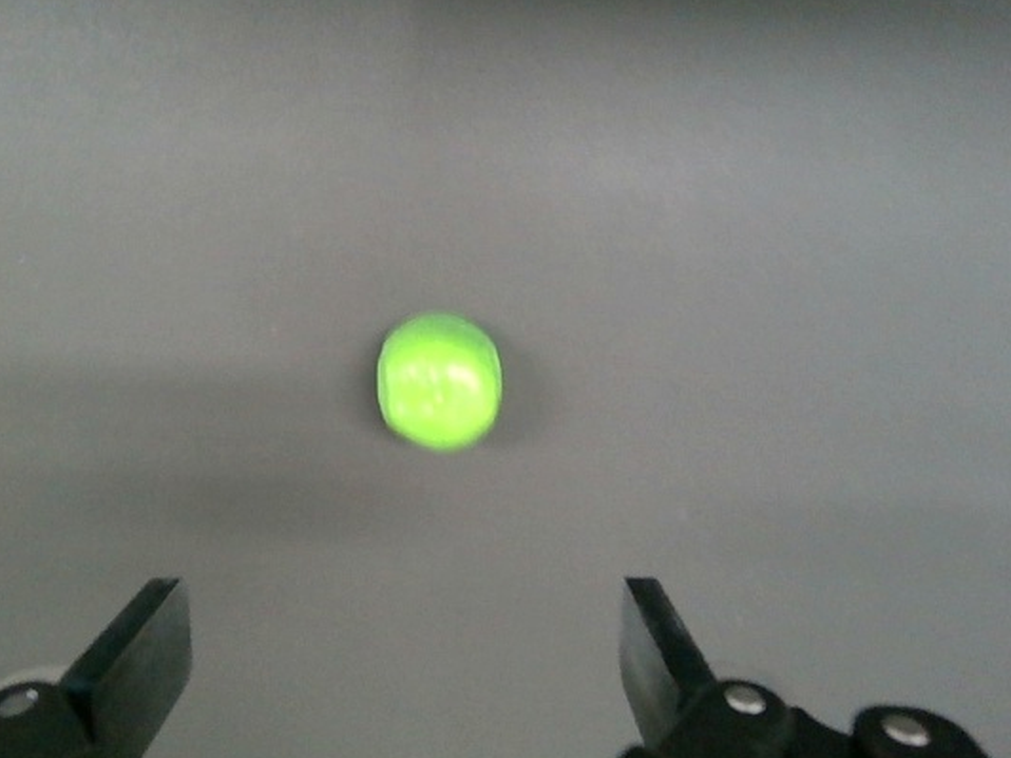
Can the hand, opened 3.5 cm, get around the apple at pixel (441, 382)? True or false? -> false
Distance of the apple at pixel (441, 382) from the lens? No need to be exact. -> around 16 in
